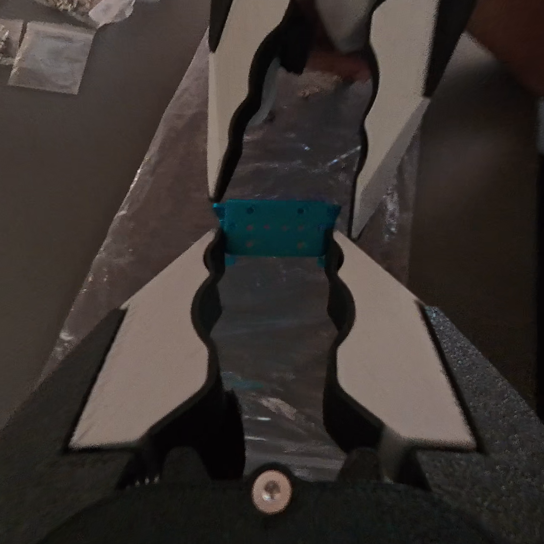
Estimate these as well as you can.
### In terms of distance from the camera, does point (329, 475) exceed point (426, 132)? Write 1 for yes and 0 for no.
0

### Estimate the camera's range to point (530, 343).
214 mm

### Could you tell me how far apart point (250, 221) and point (530, 343) really are?
192 mm

### Give the depth of point (501, 75) relative to the camera.
297 mm

### Report the depth value at point (412, 325).
87 mm

### Which one is more in the foreground, point (150, 276) or point (250, 221)?
point (250, 221)

### Estimate the true distance between point (329, 475) and point (426, 132).
239 mm

